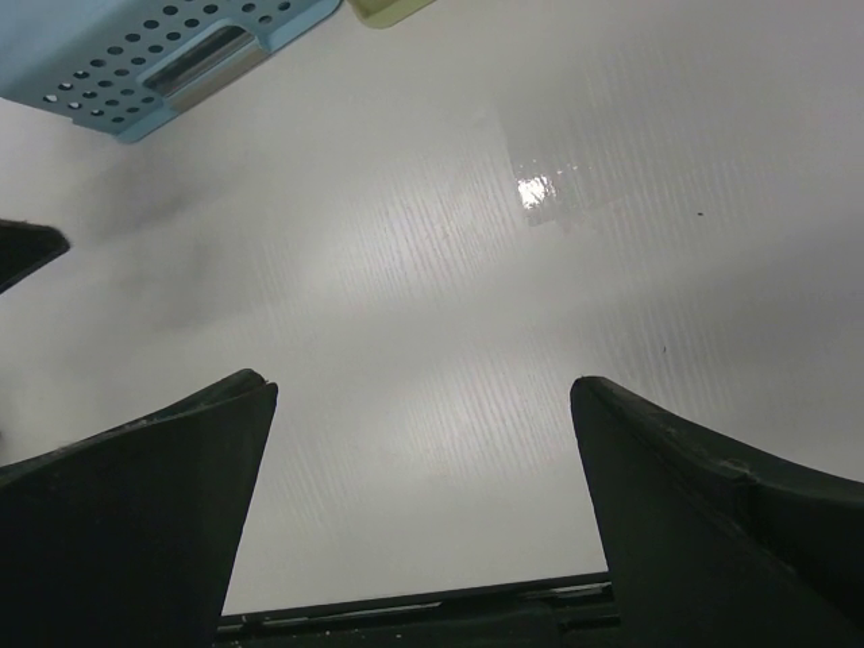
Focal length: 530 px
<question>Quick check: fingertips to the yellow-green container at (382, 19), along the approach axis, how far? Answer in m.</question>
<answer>0.262 metres.</answer>
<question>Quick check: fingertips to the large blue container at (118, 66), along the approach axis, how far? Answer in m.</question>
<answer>0.239 metres.</answer>
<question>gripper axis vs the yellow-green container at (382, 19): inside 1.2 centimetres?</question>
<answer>No.</answer>
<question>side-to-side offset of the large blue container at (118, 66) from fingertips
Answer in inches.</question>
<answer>Left: 7.3 inches.</answer>
